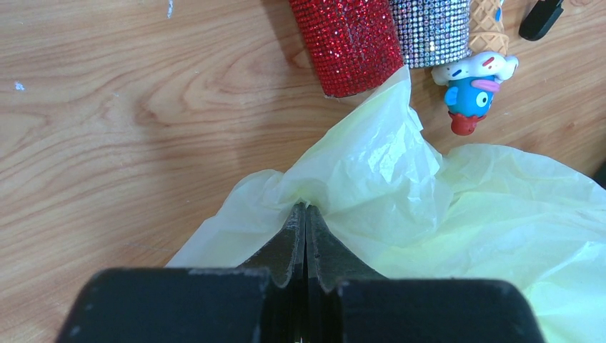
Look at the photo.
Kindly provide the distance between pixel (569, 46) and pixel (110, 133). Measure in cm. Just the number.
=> 30.4
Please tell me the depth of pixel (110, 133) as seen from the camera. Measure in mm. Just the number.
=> 132
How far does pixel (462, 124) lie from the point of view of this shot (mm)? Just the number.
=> 172
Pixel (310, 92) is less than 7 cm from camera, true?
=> No
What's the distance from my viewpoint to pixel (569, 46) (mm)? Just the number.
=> 226
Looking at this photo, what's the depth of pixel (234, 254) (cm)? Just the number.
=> 14.4
